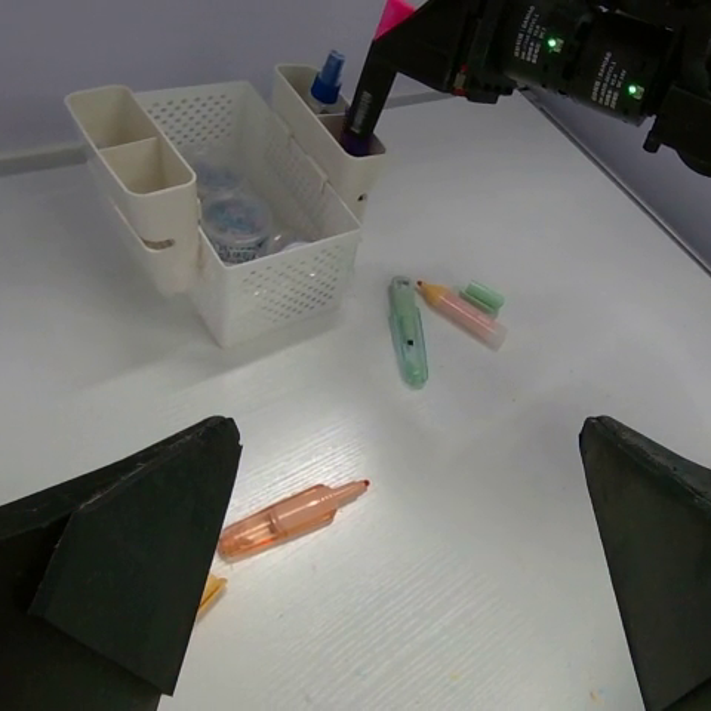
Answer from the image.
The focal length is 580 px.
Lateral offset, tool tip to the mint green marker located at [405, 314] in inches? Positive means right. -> -0.7
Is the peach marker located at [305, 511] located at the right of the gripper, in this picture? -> no
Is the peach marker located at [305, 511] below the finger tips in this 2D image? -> yes
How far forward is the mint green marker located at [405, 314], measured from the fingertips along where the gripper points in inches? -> 11.7
